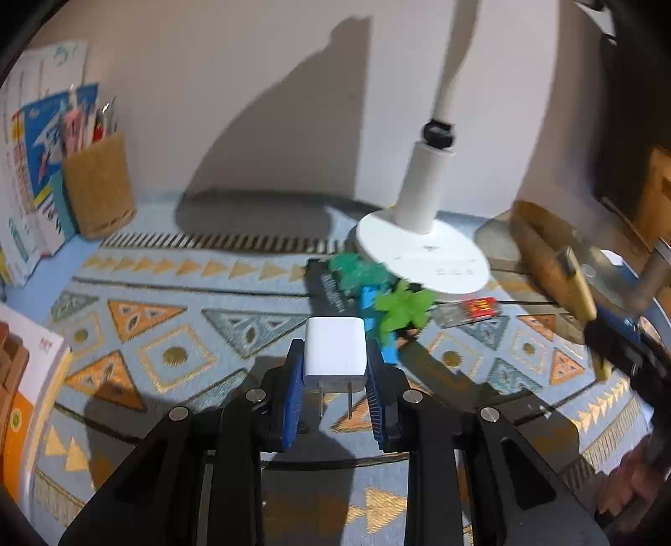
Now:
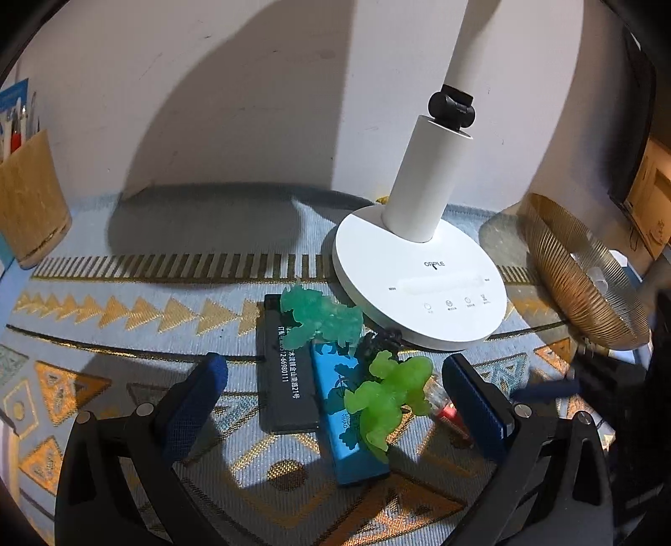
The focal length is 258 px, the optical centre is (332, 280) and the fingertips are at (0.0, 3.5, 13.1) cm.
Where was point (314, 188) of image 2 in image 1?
[341, 197]
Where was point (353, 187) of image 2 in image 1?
[370, 196]
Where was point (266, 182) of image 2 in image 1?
[304, 191]
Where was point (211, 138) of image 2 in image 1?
[263, 156]
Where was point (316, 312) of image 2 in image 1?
[356, 267]
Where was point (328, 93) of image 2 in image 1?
[351, 127]
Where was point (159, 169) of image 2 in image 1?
[219, 177]
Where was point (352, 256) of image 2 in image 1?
[371, 238]
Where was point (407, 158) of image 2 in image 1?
[408, 174]
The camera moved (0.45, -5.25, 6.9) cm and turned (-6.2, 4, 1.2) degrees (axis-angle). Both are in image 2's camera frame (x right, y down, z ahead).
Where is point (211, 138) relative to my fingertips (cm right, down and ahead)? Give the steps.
Match in image 1: (263, 156)
Lens distortion: too large to triangulate
Depth by eye ≈ 19.4 cm
Right of the camera ≈ -11.2 cm
Down from the camera ≈ -13.1 cm
Offset = (right, down, depth) − fingertips = (-11.2, -13.1, 19.4) − (0.0, 3.5, 13.1) = (-11.2, -16.6, 6.3) cm
If I closed now, would that point be between the fingertips? no
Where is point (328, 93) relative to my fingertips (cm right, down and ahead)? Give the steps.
Match in image 1: (351, 127)
Lens distortion: too large to triangulate
Depth by eye ≈ 18.2 cm
Right of the camera ≈ -0.3 cm
Down from the camera ≈ -16.2 cm
Offset = (right, down, depth) − fingertips = (-0.3, -16.2, 18.2) − (0.0, 3.5, 13.1) = (-0.3, -19.7, 5.1) cm
If I closed now, would that point be between the fingertips? no
